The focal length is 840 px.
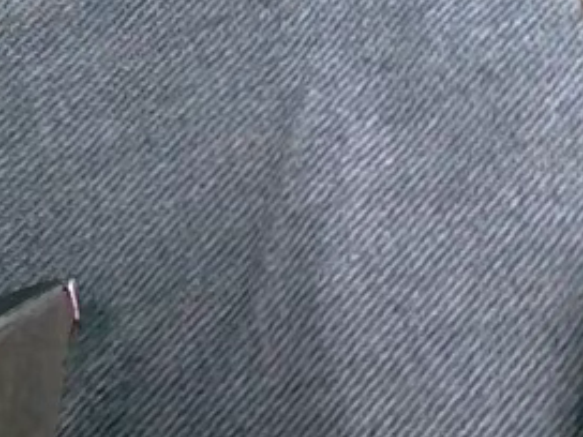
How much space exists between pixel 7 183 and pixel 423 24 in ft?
0.191

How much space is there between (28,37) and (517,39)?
65 millimetres

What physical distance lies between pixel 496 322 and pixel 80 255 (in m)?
0.052

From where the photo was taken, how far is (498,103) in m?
0.108

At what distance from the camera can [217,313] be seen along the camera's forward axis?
0.103 m

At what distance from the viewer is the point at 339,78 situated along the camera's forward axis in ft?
0.360

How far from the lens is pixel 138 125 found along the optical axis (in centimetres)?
11.0

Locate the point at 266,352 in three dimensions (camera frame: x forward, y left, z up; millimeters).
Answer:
(100, 3, -16)

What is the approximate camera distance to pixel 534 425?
9.8cm

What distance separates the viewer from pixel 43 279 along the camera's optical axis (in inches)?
4.16

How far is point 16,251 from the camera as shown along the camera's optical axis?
0.349ft

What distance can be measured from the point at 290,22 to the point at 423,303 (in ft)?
0.137

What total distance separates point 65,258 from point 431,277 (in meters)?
0.046

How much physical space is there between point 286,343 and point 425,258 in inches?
0.78

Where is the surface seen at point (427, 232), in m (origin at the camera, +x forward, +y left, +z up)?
(0.103, -0.017, -0.002)

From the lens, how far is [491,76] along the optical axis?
0.358 ft

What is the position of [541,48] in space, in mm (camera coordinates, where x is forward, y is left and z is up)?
(110, -33, 22)

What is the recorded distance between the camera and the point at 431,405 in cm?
9.8
